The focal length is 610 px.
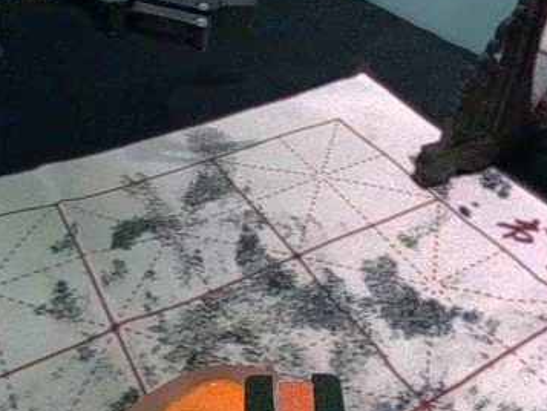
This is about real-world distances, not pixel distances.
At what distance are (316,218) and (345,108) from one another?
12.0cm

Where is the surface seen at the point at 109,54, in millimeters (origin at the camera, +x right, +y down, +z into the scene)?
(-132, -122, 482)

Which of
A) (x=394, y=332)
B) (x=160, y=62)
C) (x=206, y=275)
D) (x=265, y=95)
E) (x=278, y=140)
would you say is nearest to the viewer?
(x=394, y=332)

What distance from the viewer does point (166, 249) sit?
12.44 inches

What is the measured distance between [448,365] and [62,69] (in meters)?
0.356

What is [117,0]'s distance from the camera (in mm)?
273

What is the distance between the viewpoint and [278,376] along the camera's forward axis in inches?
10.00

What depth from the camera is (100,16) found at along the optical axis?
11.16 inches

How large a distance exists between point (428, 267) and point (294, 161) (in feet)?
0.366

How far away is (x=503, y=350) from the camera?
0.880 feet

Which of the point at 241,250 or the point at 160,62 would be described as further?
the point at 160,62

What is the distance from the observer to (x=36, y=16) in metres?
0.532

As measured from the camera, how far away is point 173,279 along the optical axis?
300 mm

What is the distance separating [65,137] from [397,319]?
0.799 ft

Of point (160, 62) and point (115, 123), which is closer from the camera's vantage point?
point (115, 123)

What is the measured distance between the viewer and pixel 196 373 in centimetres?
24.3

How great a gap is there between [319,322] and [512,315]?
3.58 inches

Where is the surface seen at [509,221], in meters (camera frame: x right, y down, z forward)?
(0.130, 0.009, 0.335)

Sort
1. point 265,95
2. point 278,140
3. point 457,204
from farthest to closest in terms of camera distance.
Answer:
1. point 265,95
2. point 278,140
3. point 457,204

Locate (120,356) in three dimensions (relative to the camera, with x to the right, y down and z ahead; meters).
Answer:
(-0.067, 0.066, 0.264)

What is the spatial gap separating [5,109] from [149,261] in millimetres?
188

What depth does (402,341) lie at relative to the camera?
273mm
